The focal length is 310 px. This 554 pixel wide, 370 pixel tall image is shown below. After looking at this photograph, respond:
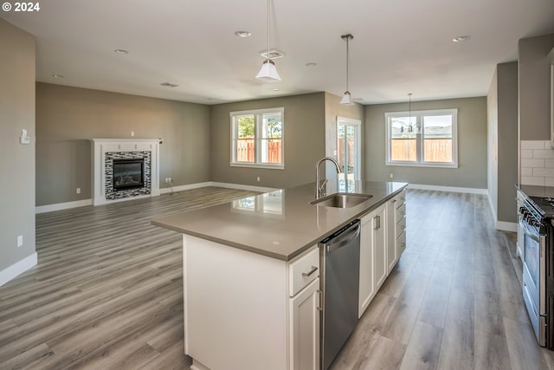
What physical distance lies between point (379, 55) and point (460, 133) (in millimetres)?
5477

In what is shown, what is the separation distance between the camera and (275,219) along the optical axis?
1928mm

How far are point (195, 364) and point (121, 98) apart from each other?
7415mm

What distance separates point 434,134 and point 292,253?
9101 millimetres

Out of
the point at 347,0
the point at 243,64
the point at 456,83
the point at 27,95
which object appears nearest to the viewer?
the point at 347,0

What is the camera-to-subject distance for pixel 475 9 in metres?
3.02

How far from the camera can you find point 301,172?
8172 millimetres

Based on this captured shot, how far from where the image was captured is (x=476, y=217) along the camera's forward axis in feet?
18.6

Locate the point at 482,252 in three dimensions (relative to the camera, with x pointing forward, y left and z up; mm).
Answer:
(3861, -2568, -843)

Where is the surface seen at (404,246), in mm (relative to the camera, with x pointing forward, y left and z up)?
(3611, -1492, -718)

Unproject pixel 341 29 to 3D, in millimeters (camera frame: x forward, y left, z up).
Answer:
(3494, -729, 1761)

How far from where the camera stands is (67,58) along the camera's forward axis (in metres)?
4.61

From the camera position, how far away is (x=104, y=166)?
716cm

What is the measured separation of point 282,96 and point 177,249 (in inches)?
217

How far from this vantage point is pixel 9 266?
3.14 meters

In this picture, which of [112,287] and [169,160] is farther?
[169,160]

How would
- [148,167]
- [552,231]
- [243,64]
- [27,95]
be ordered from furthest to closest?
[148,167] > [243,64] > [27,95] > [552,231]

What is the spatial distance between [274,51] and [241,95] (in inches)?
159

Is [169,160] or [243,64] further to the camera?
[169,160]

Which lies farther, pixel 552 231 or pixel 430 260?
pixel 430 260

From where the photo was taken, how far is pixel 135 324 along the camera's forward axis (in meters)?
2.33

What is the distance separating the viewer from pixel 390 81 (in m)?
6.27

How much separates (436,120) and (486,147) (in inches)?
57.6
